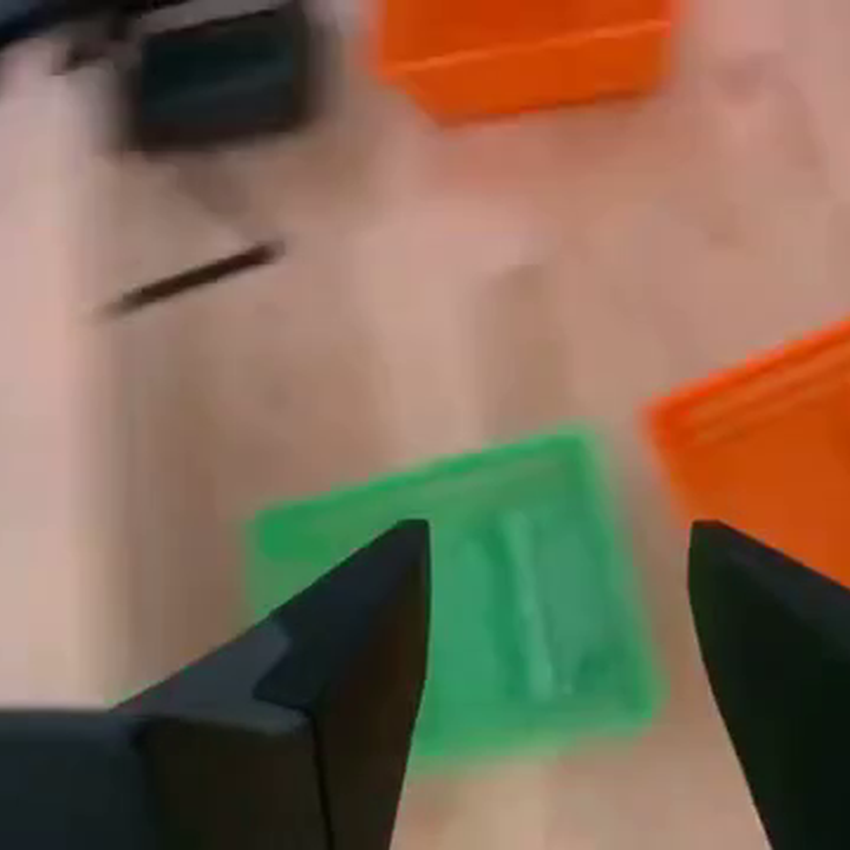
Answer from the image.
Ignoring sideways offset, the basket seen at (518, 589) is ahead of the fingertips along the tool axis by 18.8 cm.
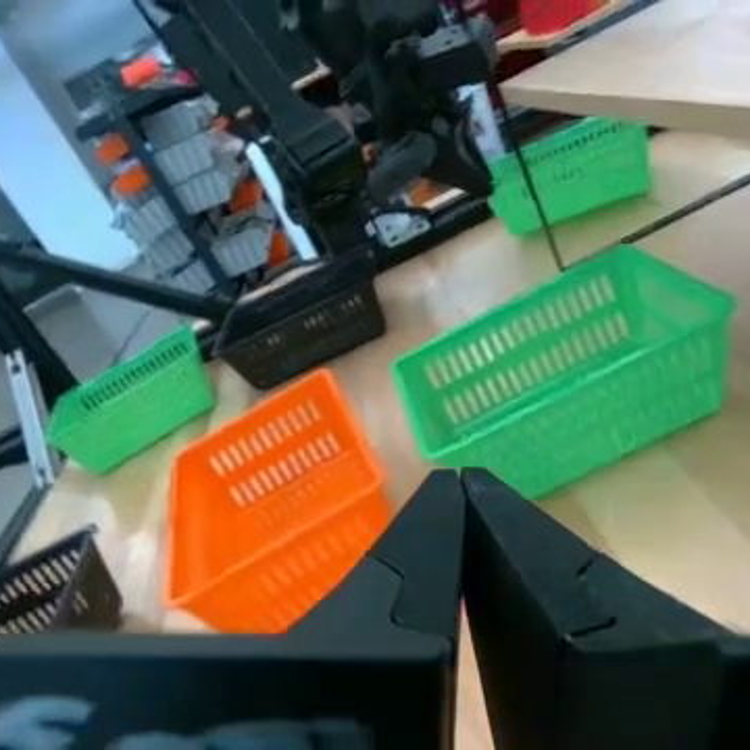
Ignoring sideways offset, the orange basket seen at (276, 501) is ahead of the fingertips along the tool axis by 26.9 cm.
